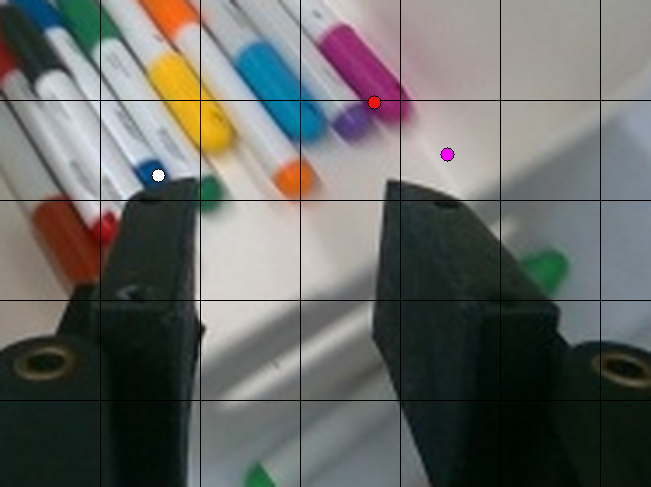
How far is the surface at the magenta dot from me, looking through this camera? 0.297 m
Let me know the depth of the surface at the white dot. 0.286 m
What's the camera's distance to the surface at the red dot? 0.296 m
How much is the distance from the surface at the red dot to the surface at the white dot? 0.088 m
